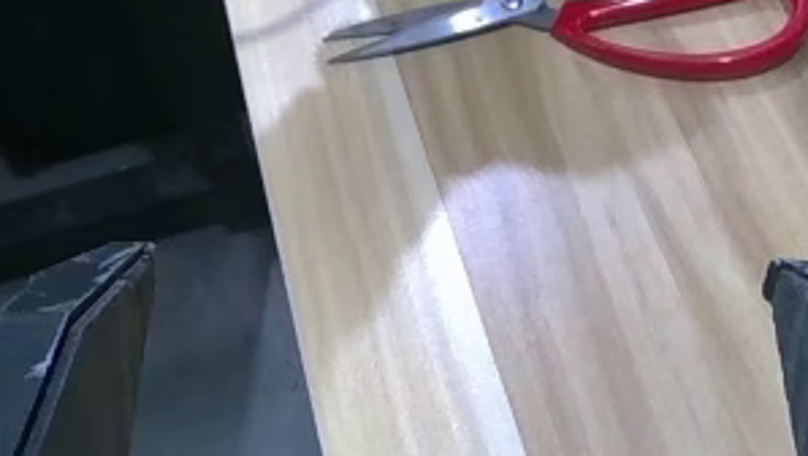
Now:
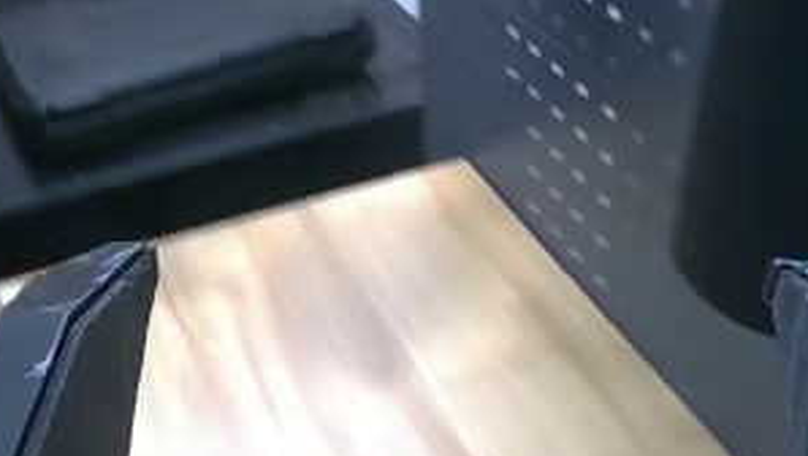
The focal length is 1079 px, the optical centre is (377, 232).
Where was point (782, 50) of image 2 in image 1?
out of view
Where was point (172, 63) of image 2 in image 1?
out of view
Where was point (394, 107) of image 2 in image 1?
out of view
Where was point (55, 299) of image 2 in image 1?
on the gripper
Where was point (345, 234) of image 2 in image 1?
out of view
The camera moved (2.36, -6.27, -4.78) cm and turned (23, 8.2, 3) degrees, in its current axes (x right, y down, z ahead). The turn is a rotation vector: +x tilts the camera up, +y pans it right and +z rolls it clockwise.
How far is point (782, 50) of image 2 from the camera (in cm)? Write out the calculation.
Match in image 1: out of view, so can't triangulate
Estimated depth ≈ 20.7 cm
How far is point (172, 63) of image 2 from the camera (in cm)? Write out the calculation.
Match in image 1: out of view, so can't triangulate
Estimated depth ≈ 94.7 cm
